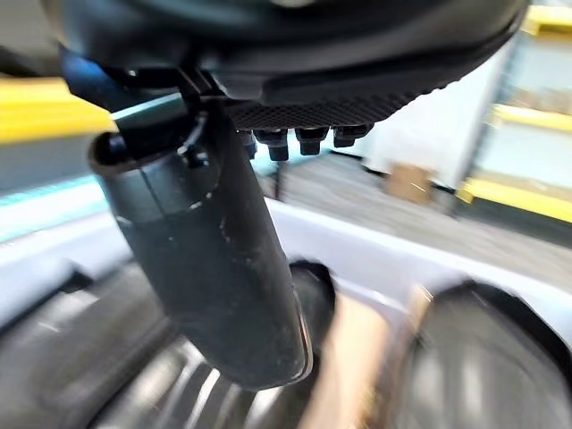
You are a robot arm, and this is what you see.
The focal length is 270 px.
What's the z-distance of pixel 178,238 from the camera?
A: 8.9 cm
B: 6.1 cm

B

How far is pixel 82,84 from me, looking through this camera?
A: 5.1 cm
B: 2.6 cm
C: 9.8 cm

A

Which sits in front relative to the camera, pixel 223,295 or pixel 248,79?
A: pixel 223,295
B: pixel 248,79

B

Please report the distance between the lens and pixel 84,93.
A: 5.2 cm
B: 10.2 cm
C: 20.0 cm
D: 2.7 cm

A

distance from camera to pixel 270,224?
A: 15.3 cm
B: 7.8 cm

B

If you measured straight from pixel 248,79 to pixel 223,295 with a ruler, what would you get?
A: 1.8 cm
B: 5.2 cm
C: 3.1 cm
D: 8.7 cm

B

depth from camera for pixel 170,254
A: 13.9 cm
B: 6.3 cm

B

